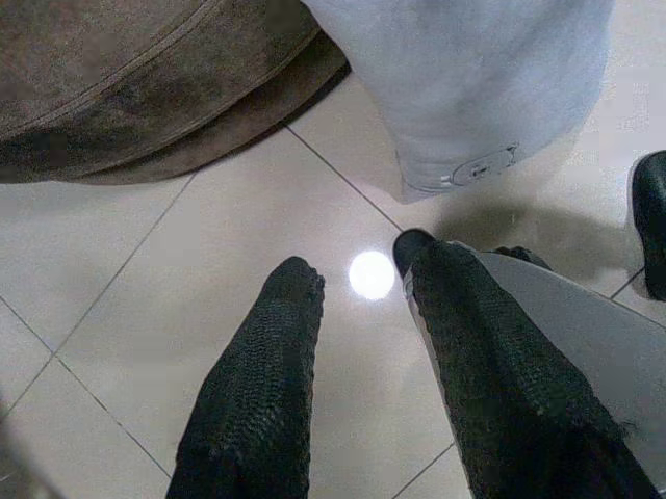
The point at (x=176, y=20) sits 11 inches from the camera.
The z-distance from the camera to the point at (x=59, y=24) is 11 inches.
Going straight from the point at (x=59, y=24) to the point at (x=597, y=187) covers 24 inches.
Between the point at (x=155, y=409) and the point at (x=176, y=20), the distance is 25 inches.
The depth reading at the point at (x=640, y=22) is 21 inches.
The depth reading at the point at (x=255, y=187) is 25 inches.
